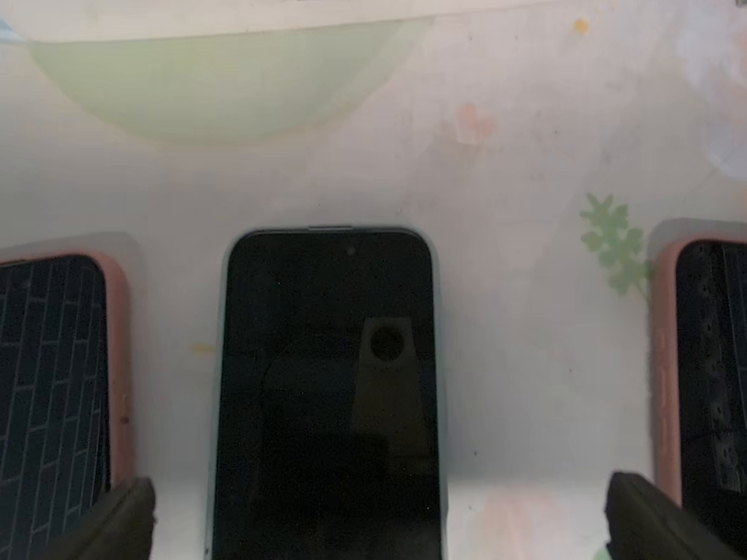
Prompt: Am I to the right of the pale-cased phone @ (327, 407), meaning I should slide left? Yes or no?
Response: Yes

Prompt: would 95 millimeters of forward travel leave the gripper short of the pale-cased phone @ (327, 407)
Yes or no?
Response: No

